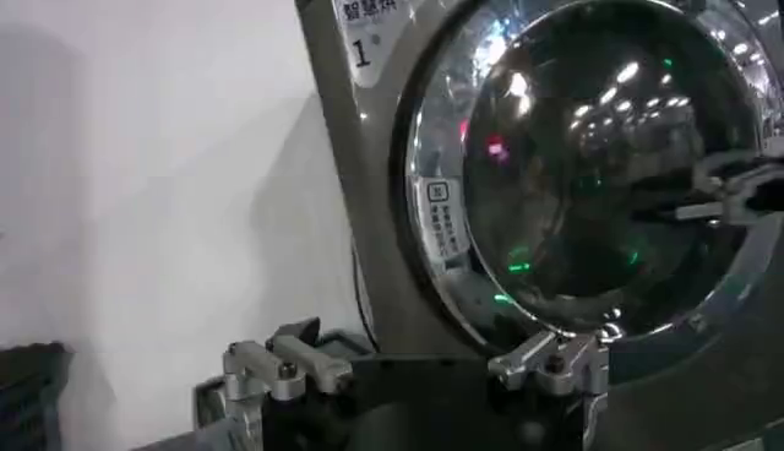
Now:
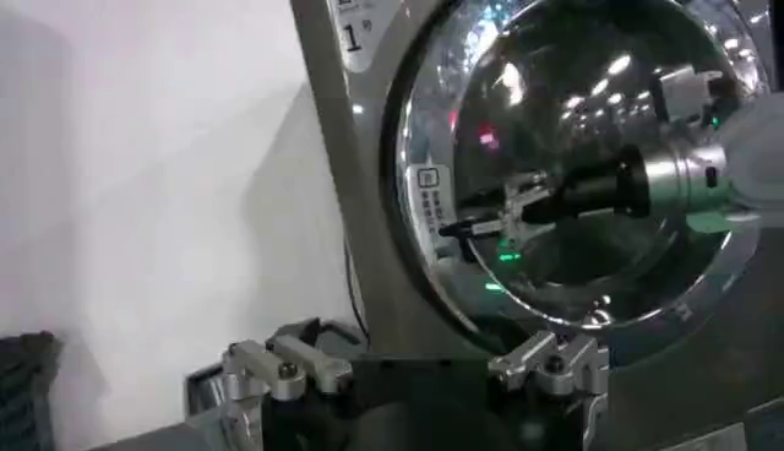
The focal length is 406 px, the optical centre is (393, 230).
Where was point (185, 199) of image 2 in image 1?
[193, 209]
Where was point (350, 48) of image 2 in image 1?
[359, 63]
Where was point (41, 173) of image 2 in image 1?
[51, 185]
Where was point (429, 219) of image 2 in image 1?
[438, 233]
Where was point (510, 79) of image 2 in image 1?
[518, 91]
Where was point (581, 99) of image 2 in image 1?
[590, 109]
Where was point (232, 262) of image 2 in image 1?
[239, 272]
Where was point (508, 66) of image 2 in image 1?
[517, 79]
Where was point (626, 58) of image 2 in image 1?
[635, 67]
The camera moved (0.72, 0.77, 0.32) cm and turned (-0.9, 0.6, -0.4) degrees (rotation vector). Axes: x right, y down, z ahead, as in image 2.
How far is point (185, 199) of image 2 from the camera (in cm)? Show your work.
Match in image 1: (193, 209)
Lens distortion: small
With the camera's turn undone = (193, 209) rotated by (0.9, -0.6, 0.4) degrees = (188, 201)
Parallax in x = 188 − 185 = 3 px, too small to triangulate
Estimated depth ≈ 126.1 cm
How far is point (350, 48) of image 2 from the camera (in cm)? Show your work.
Match in image 1: (359, 63)
Lens distortion: small
With the camera's turn undone = (359, 63) rotated by (0.9, -0.6, 0.4) degrees = (356, 55)
Parallax in y = 55 − 48 = 7 px, too small to triangulate
Estimated depth ≈ 51.6 cm
